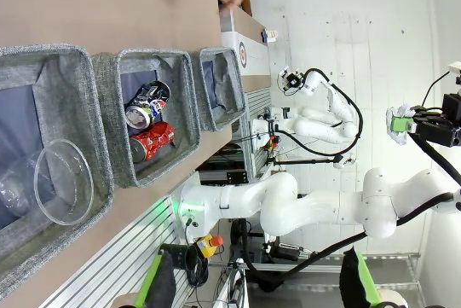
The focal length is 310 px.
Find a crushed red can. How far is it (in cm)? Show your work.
Pixel: (148, 141)
Edges: (145, 131), (157, 152)
Apparent size = sqrt((157 - 145)^2 + (152 - 131)^2) = 24 px
True size ≈ 4.6 cm
Distance from the camera = focal length * true size / apparent size = 310 * 4.6 / 24 = 59.4 cm
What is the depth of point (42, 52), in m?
0.281
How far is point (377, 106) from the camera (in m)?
3.514
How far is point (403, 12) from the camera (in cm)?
302.6
